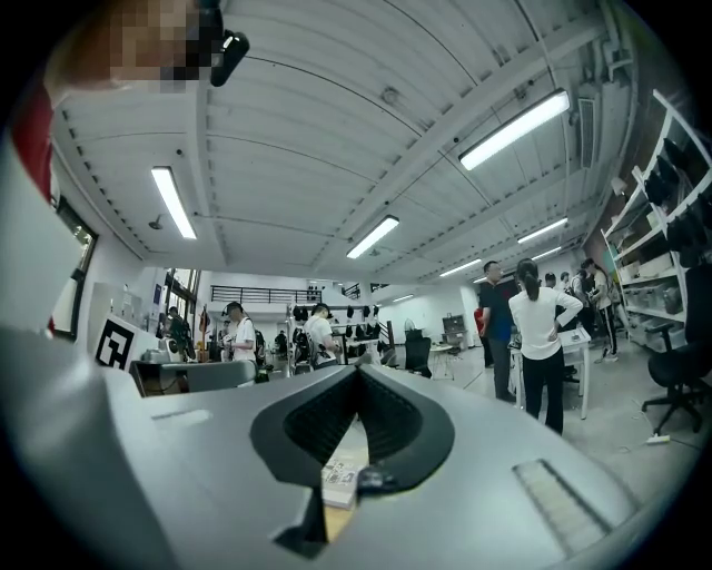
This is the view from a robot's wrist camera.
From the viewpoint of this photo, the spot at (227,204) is 1.67 meters away.
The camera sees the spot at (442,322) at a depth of 4.56 meters.
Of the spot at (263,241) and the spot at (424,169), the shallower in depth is the spot at (424,169).
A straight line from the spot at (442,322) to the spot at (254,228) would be 5.10 meters long.
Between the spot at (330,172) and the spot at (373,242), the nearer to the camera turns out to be the spot at (330,172).
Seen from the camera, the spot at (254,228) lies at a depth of 2.25 meters.
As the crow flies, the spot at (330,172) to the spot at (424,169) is 1.04 meters.
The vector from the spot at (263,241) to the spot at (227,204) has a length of 0.98 meters.
